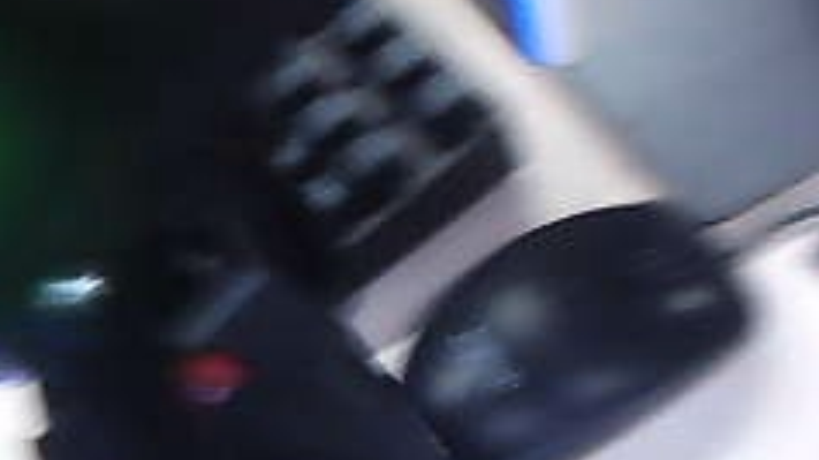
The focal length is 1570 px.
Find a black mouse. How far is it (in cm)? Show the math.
Location: (592, 316)
Opposite edges: (499, 250), (615, 430)
Apparent size = sqrt((615 - 499)^2 + (430 - 250)^2) = 214 px
Physical size: about 6.0 cm
Distance from the camera = focal length * physical size / apparent size = 1570 * 6.0 / 214 = 44.0 cm
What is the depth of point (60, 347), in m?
0.220
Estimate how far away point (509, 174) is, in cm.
48.3
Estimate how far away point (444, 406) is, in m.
0.418
